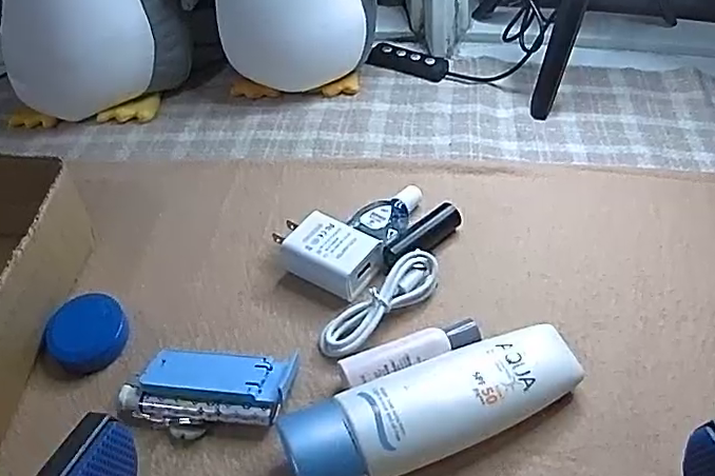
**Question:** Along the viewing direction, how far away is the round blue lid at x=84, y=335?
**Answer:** 32.6 centimeters

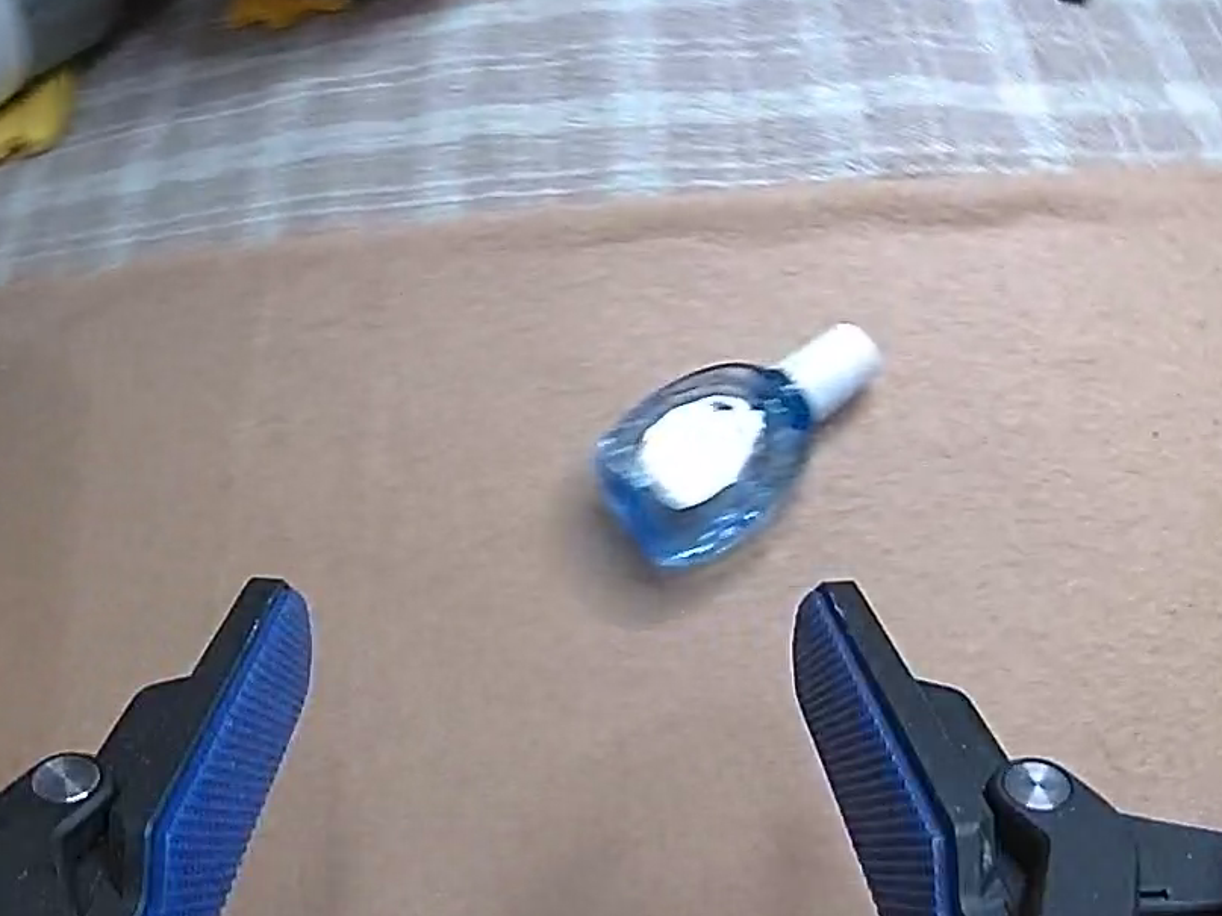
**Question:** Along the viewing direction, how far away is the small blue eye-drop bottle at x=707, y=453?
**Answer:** 16.2 centimeters

